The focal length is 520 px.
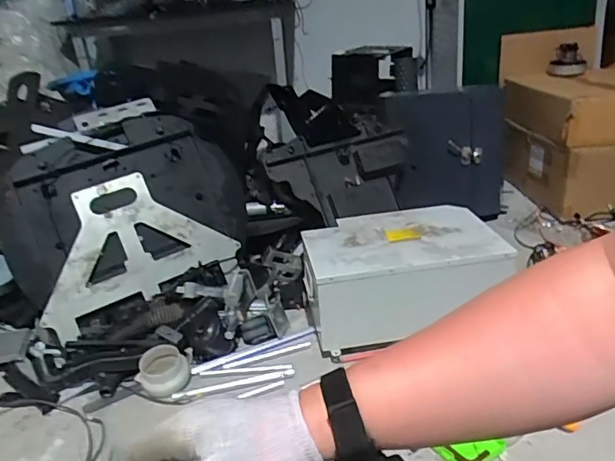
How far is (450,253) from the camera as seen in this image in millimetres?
1113

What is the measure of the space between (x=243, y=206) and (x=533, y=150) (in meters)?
1.13

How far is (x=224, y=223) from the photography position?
1.37 m

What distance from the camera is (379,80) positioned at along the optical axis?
7.871 ft

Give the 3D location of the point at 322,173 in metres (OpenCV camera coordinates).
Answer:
(0.043, -0.158, 1.461)

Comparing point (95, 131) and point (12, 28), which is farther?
point (12, 28)

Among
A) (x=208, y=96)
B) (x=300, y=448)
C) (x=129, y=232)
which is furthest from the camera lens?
(x=208, y=96)

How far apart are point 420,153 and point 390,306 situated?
65.6 centimetres

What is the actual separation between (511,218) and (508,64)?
719 mm

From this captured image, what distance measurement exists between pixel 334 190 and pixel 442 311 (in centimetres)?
48.7

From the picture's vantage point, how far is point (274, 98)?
1.73 meters

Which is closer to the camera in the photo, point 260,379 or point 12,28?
point 260,379

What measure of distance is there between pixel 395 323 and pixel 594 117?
93.3cm

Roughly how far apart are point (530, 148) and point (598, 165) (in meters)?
0.36

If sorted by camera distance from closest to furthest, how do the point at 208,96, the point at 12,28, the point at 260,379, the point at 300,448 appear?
the point at 300,448, the point at 260,379, the point at 208,96, the point at 12,28

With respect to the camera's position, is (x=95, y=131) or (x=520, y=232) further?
(x=520, y=232)

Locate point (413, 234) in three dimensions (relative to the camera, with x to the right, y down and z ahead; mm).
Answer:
(247, 8, 1219)

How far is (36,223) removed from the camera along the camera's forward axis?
1.16 meters

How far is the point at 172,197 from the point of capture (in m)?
1.30

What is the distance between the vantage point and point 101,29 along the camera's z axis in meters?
2.03

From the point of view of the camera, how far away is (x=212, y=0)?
6.977 ft

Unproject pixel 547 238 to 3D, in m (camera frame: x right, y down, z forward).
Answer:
(0.717, 0.025, 1.563)

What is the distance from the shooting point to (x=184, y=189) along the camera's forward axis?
132.0 centimetres
